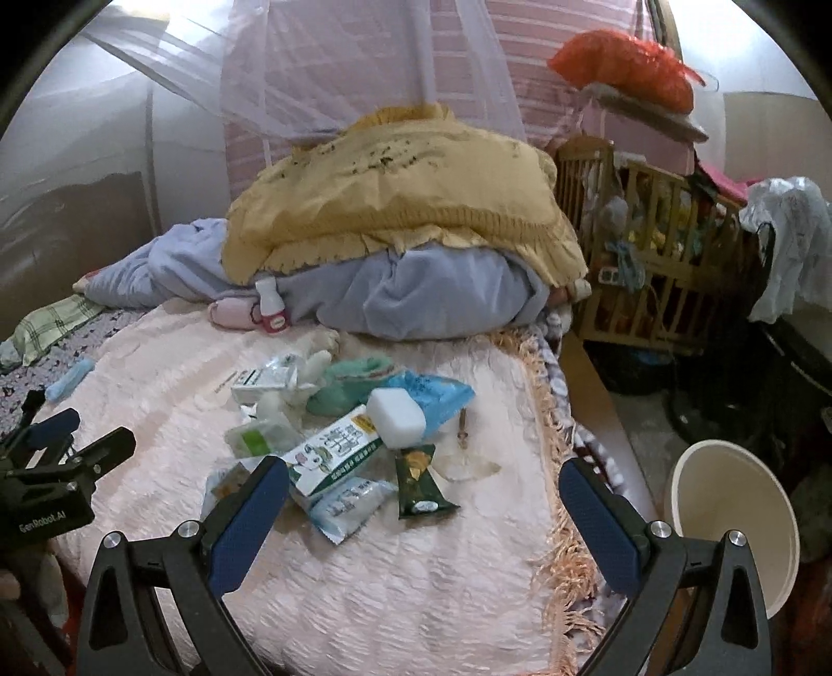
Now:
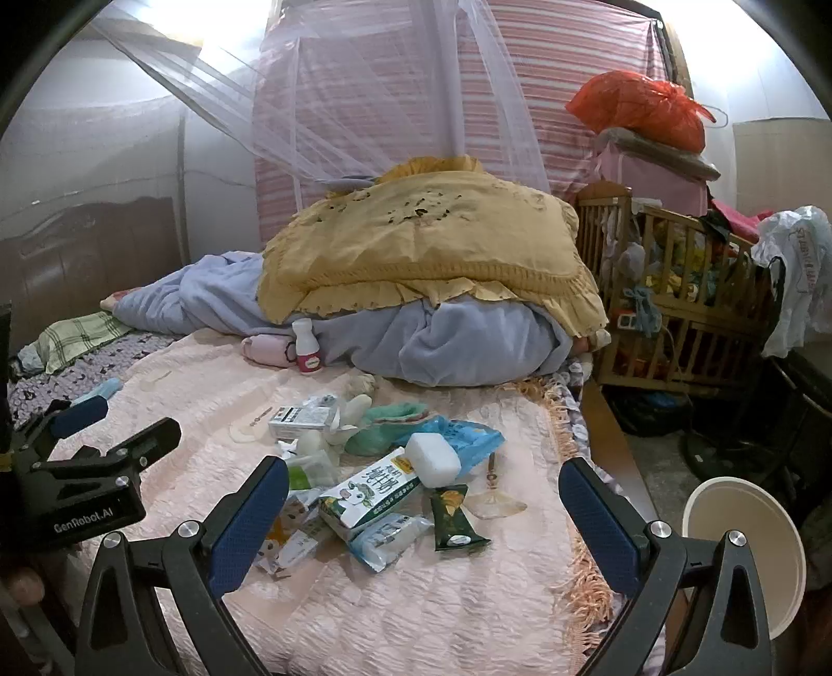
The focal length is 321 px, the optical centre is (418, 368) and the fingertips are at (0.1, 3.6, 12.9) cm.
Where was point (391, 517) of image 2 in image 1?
[352, 482]
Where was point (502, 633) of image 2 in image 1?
[474, 611]
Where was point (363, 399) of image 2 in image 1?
[323, 355]
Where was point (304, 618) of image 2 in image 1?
[264, 596]
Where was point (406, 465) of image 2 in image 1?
[368, 424]
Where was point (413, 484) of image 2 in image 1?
[375, 445]
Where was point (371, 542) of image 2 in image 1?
[329, 511]
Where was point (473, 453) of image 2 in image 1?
[441, 409]
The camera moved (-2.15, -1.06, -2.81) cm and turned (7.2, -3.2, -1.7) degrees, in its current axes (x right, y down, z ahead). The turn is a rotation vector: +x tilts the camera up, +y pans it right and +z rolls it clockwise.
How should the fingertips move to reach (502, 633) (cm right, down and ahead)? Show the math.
Same point in image 1: (474, 611)
Lens distortion: too large to triangulate
Estimated depth ≈ 18.0 cm
Right of the camera ≈ 6.5 cm
Down from the camera ≈ 20.5 cm
Offset = (right, down, depth) - fingertips = (6.5, 20.5, 18.0) - (0.1, 3.6, 12.9) = (6.4, 16.9, 5.1) cm
Is that point where the fingertips would close? no
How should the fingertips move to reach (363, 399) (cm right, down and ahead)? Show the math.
Same point in image 1: (323, 355)
Lens distortion: too large to triangulate
Estimated depth ≈ 38.9 cm
Right of the camera = (x - centre x) * depth / focal length = (363 - 418) * 38.9 / 321 = -6.7 cm
Down from the camera = (y - centre y) * depth / focal length = (399 - 368) * 38.9 / 321 = 3.8 cm
Offset = (right, down, depth) - fingertips = (-6.7, 3.8, 38.9) - (0.1, 3.6, 12.9) = (-6.8, 0.2, 26.0) cm
Is that point where the fingertips would close? no
